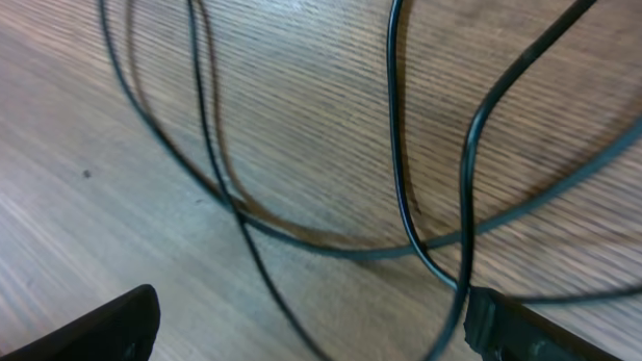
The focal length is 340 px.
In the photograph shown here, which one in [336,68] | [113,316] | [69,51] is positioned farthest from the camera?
[69,51]

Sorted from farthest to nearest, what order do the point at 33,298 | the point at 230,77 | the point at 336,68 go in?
1. the point at 33,298
2. the point at 230,77
3. the point at 336,68

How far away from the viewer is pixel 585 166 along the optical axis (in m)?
0.11

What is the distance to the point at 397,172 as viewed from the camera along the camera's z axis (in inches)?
5.15

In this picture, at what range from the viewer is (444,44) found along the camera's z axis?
0.384 ft

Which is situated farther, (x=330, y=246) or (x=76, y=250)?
(x=76, y=250)

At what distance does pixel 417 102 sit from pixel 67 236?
0.27 meters

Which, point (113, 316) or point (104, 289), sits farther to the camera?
point (104, 289)

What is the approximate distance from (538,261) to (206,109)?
156 mm

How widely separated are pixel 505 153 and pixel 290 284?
0.11 m

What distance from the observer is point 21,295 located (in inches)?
12.00

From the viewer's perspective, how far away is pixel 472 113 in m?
0.12

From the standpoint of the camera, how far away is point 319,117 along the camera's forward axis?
0.14 meters

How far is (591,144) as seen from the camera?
104 mm

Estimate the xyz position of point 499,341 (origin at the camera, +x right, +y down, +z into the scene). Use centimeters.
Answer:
(4.4, 3.9, 8.2)

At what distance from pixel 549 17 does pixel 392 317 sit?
12.3 centimetres

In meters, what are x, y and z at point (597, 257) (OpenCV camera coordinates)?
(0.089, 0.025, 0.108)

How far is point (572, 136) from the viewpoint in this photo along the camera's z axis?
0.11 metres

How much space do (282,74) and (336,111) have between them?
0.03 meters

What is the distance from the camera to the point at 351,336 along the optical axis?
155 millimetres

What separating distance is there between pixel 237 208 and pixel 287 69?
0.239 feet

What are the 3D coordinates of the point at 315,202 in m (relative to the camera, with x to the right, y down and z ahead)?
(-0.002, 0.010, 0.150)
